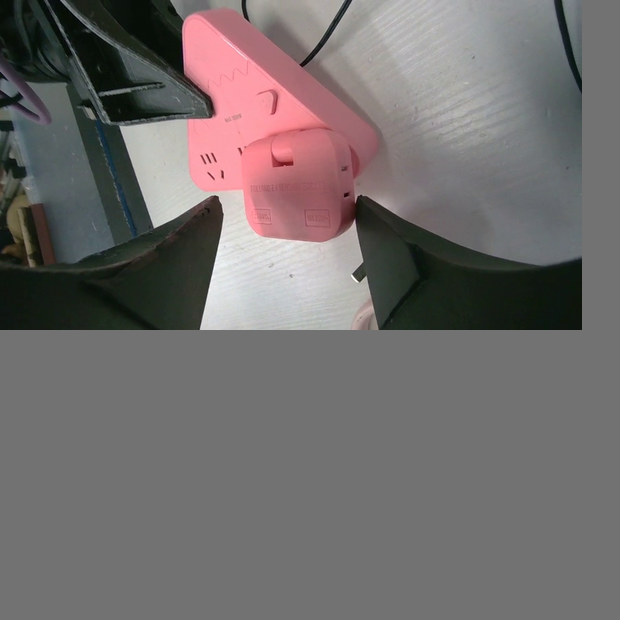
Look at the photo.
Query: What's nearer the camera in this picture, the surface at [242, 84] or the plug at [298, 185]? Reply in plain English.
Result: The plug at [298, 185] is closer to the camera.
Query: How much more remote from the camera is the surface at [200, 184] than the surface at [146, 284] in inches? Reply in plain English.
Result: 6.4 inches behind.
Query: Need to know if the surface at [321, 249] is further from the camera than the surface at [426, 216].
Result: yes
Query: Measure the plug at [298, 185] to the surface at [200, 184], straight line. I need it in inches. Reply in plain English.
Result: roughly 4.6 inches
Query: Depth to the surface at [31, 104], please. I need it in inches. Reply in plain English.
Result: Close to 9.2 inches.
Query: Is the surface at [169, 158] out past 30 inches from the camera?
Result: no
